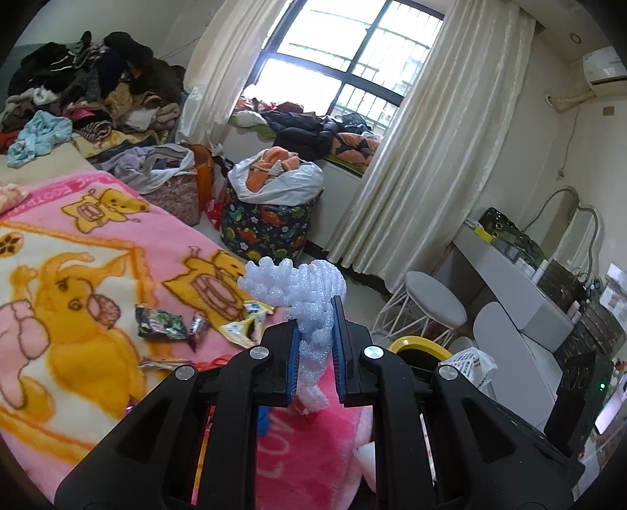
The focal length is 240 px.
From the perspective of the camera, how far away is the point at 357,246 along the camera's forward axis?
1451mm

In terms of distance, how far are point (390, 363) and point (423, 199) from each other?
4.706 ft

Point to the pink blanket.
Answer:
(78,243)

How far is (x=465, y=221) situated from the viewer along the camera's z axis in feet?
4.30

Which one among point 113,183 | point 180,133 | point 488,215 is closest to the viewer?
point 113,183

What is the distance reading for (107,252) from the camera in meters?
0.32

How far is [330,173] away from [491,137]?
3.506 ft

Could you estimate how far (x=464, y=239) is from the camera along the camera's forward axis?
4.096 ft

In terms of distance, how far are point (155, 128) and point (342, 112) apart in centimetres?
160.2

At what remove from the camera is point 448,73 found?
0.95m

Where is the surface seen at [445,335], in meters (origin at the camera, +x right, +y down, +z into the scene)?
(0.554, 0.356, 0.861)

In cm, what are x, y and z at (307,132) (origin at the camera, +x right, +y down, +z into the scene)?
(-3.6, -73.1, 138.5)

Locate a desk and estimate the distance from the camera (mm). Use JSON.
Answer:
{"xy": [510, 275], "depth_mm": 713}

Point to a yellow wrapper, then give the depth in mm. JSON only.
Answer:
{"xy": [247, 322], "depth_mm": 324}

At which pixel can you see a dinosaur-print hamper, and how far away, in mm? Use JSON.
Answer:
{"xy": [270, 228], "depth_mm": 1208}

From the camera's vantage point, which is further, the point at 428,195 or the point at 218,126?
the point at 218,126

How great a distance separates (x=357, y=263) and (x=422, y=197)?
0.58m

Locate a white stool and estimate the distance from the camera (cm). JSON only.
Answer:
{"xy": [431, 306], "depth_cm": 84.8}

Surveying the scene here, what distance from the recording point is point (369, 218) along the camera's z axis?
1365mm

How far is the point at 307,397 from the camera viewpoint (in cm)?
24.8

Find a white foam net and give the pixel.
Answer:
(310,298)

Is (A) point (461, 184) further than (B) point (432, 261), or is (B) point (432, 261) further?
(B) point (432, 261)

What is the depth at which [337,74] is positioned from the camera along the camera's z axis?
181.8cm
